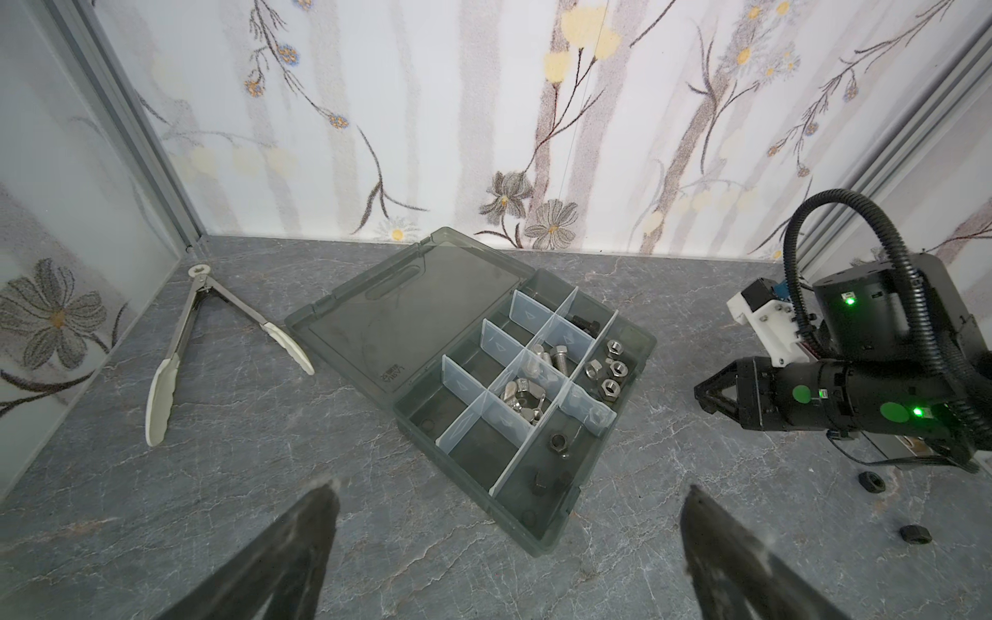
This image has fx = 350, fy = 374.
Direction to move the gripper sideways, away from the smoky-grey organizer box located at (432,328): right.
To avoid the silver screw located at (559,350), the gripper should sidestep left.
